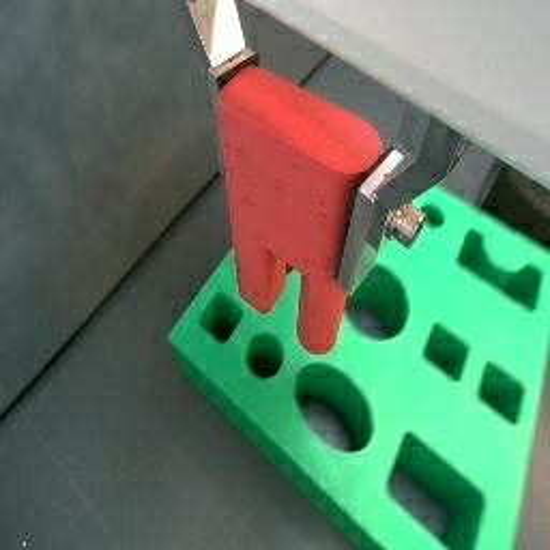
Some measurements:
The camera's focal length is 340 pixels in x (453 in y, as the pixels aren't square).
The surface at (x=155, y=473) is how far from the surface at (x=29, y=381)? 120 mm
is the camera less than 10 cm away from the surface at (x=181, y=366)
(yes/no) no
